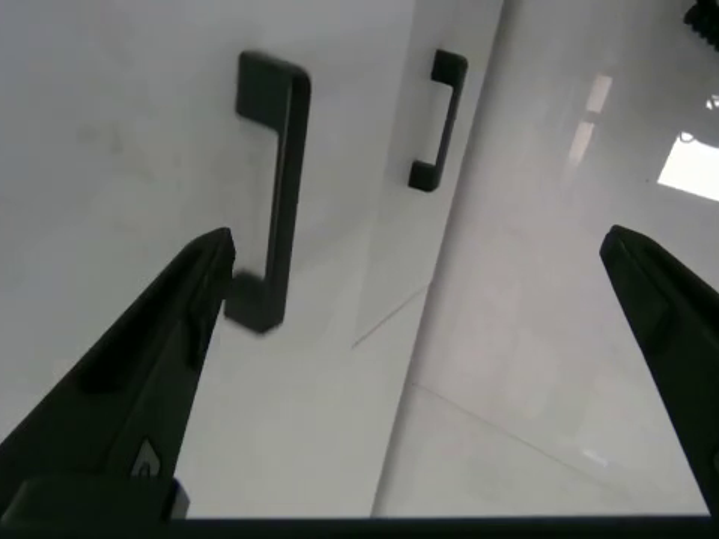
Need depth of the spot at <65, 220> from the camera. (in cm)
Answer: From the viewpoint of this photo, the spot at <65, 220> is 16.3 cm away.
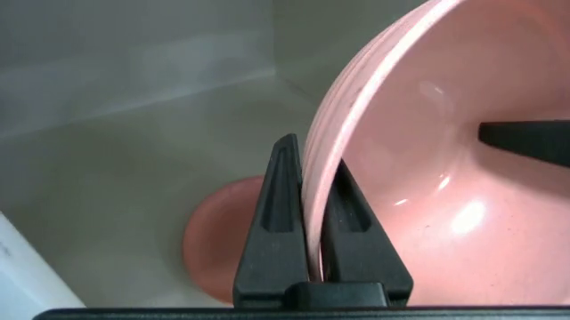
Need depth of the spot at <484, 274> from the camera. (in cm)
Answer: From the viewpoint of this photo, the spot at <484, 274> is 15.2 cm away.
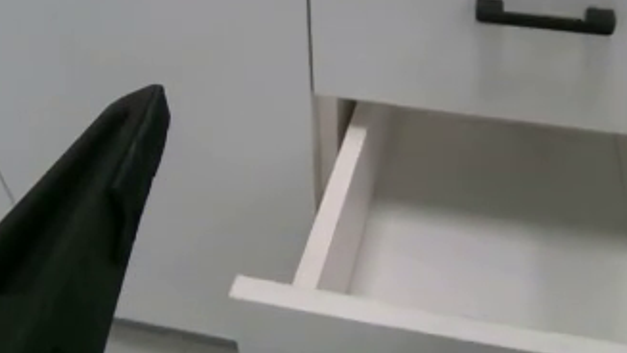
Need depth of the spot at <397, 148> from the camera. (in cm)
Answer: From the viewpoint of this photo, the spot at <397, 148> is 76.4 cm away.
